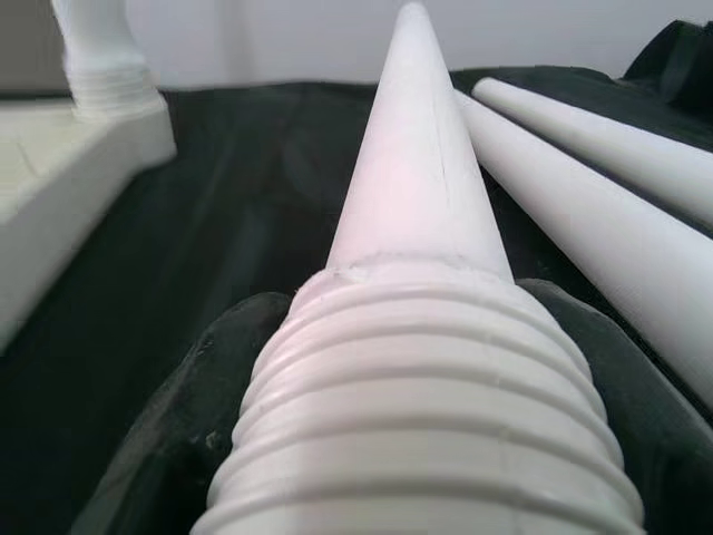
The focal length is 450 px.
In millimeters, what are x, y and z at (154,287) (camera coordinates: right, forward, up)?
(-90, 202, -12)

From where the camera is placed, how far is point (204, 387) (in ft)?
0.207

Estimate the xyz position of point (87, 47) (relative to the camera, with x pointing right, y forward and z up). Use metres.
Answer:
(-0.155, 0.261, 0.123)

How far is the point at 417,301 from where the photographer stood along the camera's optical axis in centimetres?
6.4

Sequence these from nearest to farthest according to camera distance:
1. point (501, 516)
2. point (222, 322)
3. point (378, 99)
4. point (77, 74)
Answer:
point (501, 516), point (222, 322), point (378, 99), point (77, 74)

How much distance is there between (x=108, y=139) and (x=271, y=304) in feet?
0.788

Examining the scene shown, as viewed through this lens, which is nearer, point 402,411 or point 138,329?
point 402,411

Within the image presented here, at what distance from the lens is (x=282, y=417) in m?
0.057

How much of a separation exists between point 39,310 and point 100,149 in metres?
0.109

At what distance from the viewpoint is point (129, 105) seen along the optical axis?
281 millimetres

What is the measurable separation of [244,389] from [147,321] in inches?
5.48

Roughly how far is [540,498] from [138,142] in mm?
307

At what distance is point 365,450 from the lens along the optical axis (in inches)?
2.00

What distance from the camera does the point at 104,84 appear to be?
0.885 feet

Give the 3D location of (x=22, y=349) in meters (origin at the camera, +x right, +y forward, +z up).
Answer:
(-0.123, 0.167, -0.033)

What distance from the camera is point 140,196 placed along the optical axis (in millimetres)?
275

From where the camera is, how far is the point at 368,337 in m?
0.061

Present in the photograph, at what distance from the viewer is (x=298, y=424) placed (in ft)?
0.180

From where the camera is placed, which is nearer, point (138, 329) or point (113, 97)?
point (138, 329)

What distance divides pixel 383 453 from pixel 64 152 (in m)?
0.258

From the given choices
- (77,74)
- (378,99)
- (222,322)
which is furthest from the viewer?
(77,74)

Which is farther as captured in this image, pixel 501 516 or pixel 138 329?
pixel 138 329

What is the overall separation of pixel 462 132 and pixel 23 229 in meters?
0.181
